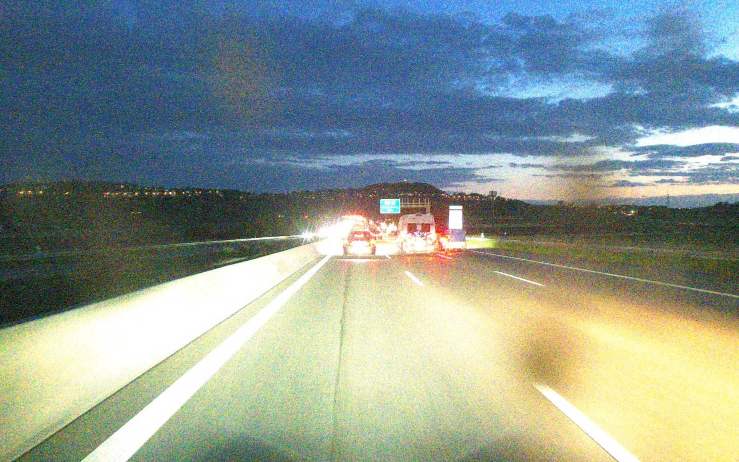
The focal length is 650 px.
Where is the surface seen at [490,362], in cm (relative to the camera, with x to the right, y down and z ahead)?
(141, 147, 756)

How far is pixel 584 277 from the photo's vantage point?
2139 centimetres

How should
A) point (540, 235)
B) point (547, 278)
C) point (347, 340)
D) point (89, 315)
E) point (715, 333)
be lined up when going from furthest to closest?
1. point (540, 235)
2. point (547, 278)
3. point (715, 333)
4. point (347, 340)
5. point (89, 315)

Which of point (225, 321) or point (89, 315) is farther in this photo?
point (225, 321)

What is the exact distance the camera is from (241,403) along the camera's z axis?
571 cm

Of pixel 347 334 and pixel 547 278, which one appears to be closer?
pixel 347 334

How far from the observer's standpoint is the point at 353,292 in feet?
51.9

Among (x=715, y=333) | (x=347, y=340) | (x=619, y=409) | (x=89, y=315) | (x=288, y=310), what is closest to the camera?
(x=619, y=409)

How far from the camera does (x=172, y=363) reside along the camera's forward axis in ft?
24.3

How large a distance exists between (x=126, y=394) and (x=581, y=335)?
6381 millimetres

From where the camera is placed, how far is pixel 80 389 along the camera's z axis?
546 cm

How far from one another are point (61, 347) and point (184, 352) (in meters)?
2.69

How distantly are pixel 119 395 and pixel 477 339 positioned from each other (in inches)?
198

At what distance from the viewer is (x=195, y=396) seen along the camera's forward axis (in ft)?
19.5

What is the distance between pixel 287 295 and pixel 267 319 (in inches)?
154

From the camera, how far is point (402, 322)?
10.7 meters

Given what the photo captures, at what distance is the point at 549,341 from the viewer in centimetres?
913

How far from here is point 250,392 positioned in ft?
20.0

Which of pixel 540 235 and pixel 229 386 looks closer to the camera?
pixel 229 386

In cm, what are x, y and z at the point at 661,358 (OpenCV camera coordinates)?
(354, 148, 780)

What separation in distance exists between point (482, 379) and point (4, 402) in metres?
4.34

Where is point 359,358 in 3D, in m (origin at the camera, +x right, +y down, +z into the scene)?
(-0.12, 1.46, 7.78)

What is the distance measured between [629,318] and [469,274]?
11.0 m
